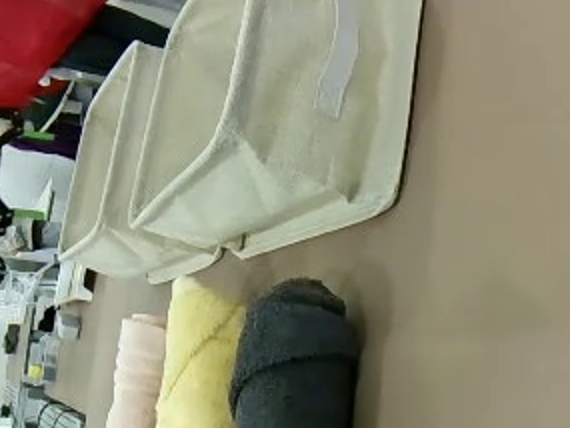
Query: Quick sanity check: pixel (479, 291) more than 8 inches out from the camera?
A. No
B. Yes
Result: B. Yes
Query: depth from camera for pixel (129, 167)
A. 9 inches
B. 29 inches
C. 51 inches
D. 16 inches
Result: B. 29 inches
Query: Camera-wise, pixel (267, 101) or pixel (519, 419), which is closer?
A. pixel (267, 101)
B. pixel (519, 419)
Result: B. pixel (519, 419)
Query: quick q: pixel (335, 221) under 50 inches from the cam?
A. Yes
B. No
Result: A. Yes
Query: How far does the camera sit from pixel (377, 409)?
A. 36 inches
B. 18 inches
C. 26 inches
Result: B. 18 inches
